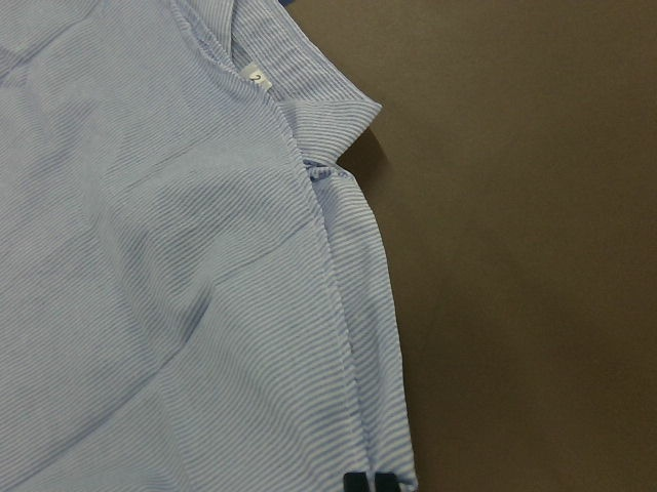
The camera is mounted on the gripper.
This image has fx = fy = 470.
The camera sees the point at (354,15) at a depth of 30.0 centimeters.
The point at (447,212) and the point at (229,133) are 13.1 centimeters apart.
By my estimate, the point at (229,133) is 27.0 centimeters from the camera.
From where the picture was taken, the point at (447,212) is about 26.5 centimeters away.
In this image, the depth of the point at (443,300) is roughly 25.5 centimeters.
Seen from the camera, the point at (45,270) lies at a depth of 27.2 centimeters.
The photo places the point at (568,330) at a depth of 24.1 centimeters.
